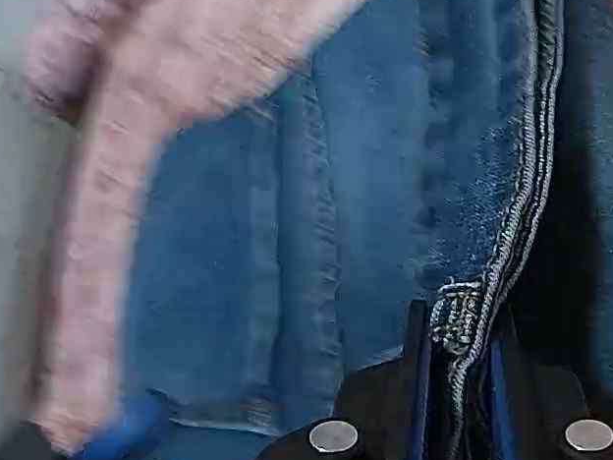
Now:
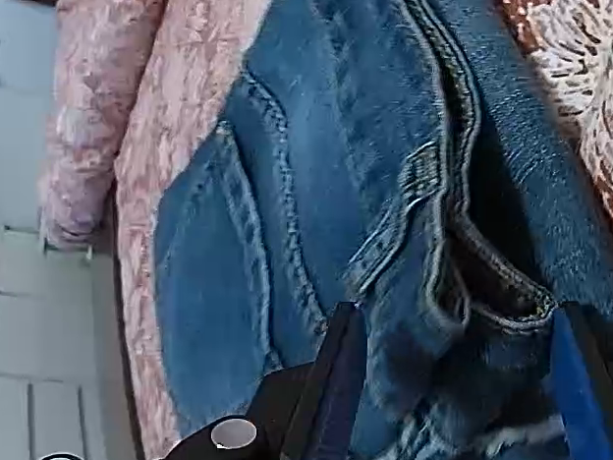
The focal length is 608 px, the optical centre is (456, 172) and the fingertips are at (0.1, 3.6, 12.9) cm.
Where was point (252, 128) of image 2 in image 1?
[294, 126]
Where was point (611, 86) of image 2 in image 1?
out of view
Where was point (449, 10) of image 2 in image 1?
[588, 125]
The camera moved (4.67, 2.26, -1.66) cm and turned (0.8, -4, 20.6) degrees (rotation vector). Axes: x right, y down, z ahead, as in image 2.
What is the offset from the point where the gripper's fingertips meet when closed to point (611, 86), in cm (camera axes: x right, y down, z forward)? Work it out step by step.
In image 1: out of view, so can't triangulate
Estimated depth ≈ 12.9 cm
Right of the camera = (x - centre x) × depth / focal length = (611 - 456) × 12.9 / 608 = 3.3 cm
Down from the camera = (y - centre y) × depth / focal length = (86 - 172) × 12.9 / 608 = -1.8 cm
Offset = (right, down, depth) - fingertips = (3.3, -1.8, 12.9) - (0.1, 3.6, 12.9) = (3.2, -5.4, 0.0) cm
Between the fingers? no
